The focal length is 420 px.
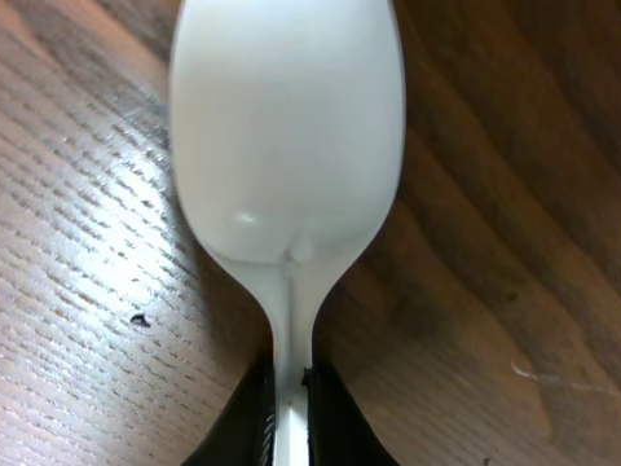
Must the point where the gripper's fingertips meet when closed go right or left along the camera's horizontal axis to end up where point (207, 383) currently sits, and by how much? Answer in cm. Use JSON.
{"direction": "left", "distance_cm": 1.7}

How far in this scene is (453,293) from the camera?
87mm

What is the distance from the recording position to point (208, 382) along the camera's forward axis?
0.314ft

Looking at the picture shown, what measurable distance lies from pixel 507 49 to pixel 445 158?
0.019 meters

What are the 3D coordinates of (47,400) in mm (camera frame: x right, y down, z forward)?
(-63, 40, 96)

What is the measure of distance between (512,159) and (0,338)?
110 millimetres

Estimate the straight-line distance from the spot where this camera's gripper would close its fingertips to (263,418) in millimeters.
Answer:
27

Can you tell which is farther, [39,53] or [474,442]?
[474,442]

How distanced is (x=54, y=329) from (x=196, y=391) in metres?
0.034

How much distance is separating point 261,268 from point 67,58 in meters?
0.047

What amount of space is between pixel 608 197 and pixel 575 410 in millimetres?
57

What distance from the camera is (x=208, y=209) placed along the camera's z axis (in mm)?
74

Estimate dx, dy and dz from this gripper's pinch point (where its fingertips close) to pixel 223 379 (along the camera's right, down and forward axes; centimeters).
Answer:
(-1.4, 0.0, 0.1)

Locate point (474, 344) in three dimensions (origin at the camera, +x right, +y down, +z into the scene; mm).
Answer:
(36, 25, 94)

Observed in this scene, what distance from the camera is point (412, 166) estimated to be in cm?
7.5

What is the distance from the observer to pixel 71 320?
8.6 cm

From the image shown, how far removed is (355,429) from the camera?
63 millimetres

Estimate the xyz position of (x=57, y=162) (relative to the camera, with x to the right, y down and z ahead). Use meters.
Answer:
(-0.044, -0.012, 0.071)

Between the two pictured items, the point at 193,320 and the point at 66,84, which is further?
the point at 193,320

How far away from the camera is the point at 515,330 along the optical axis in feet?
0.303

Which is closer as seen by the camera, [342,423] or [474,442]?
[342,423]

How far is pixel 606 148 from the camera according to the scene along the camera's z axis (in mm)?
75

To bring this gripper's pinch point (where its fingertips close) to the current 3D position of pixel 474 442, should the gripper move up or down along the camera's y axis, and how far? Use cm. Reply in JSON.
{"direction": "down", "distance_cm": 1.9}

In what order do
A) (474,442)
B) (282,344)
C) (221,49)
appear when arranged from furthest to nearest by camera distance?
(474,442), (282,344), (221,49)

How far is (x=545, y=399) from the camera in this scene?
0.103 m

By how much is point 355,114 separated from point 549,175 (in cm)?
3.7

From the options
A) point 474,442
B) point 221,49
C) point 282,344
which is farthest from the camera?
point 474,442
